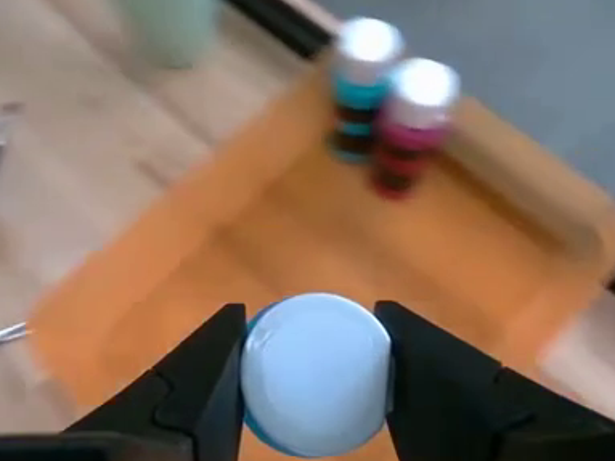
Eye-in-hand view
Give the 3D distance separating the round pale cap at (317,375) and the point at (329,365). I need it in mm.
That's roughly 3 millimetres.
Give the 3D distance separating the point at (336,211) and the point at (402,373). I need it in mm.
That's roughly 251 millimetres.
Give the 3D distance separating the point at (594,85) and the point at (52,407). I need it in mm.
That's roughly 1388 millimetres.
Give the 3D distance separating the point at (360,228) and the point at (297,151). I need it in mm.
That's roughly 66 millimetres.
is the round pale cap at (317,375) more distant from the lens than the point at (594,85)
No
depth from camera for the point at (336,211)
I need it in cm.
The camera is 33.7 centimetres from the point at (336,211).
